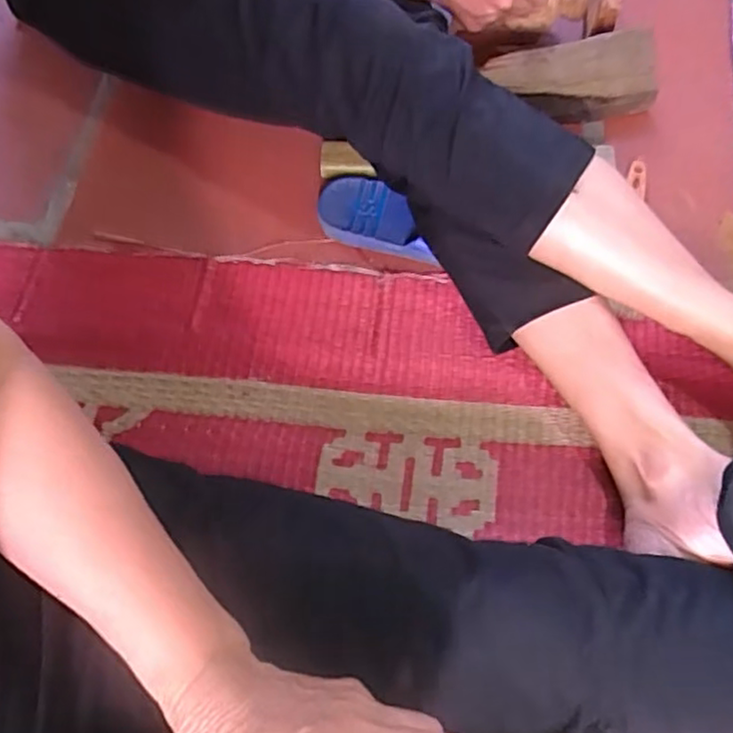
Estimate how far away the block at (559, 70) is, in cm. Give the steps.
Endpoints: (483, 74), (654, 42)
True size ≈ 17.5 cm
Size in pixels = √((654 − 483)² + (74 − 42)²) = 174 px
Focal length ≈ 660 px
Distance = focal length × true size ÷ size in pixels = 660 × 17.5 ÷ 174 = 66.4 cm
